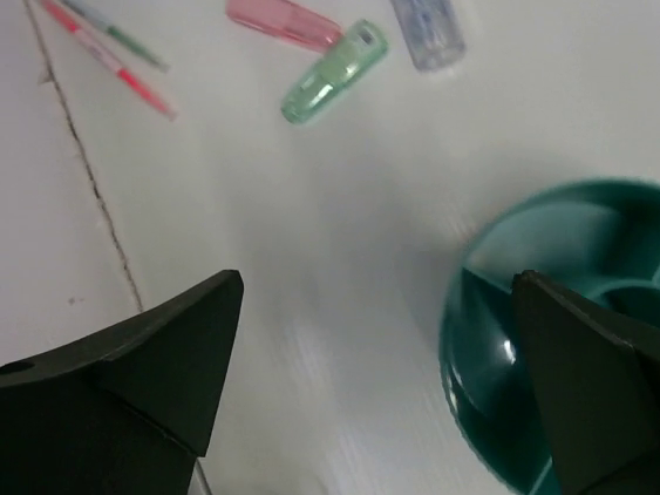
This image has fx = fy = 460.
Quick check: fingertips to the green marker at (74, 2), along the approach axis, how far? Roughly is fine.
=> 27 cm
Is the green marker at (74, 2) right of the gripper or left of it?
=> Left
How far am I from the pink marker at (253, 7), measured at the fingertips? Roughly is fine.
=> 26 cm
